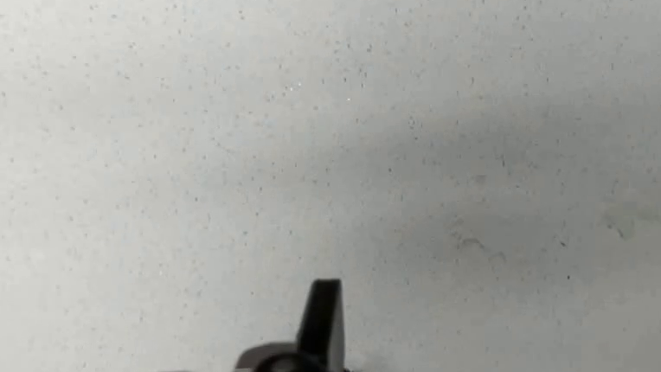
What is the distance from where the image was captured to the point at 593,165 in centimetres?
54.4

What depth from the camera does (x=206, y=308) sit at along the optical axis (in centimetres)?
57.8

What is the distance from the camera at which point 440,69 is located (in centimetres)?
51.5

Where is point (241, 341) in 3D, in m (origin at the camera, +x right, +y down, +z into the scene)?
(-0.082, 0.145, 0.591)

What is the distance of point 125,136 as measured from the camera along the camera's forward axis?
1.727 ft

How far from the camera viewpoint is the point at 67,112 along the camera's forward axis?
0.519 metres

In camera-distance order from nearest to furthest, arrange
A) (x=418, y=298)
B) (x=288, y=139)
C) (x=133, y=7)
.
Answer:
(x=133, y=7), (x=288, y=139), (x=418, y=298)

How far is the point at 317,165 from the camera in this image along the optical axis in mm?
538

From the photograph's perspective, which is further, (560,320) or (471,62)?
(560,320)

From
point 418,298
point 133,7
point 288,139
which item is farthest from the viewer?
point 418,298

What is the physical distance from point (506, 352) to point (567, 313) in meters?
0.071

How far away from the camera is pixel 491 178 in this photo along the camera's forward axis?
1.790 ft

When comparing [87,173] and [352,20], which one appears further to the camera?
[87,173]

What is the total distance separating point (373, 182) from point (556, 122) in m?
0.166

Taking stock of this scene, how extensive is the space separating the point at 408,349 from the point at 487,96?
25.2 centimetres

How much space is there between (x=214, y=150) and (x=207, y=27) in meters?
0.096

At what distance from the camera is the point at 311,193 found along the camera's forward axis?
546mm

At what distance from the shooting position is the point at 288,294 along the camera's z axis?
0.576m

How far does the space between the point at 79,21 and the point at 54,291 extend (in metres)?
0.231

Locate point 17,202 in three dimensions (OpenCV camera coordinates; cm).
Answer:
(-25.2, 1.4, 54.1)

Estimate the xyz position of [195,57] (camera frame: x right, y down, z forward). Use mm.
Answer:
(-103, -98, 509)

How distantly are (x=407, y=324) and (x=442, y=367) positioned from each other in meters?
0.062

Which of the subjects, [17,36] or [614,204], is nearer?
[17,36]
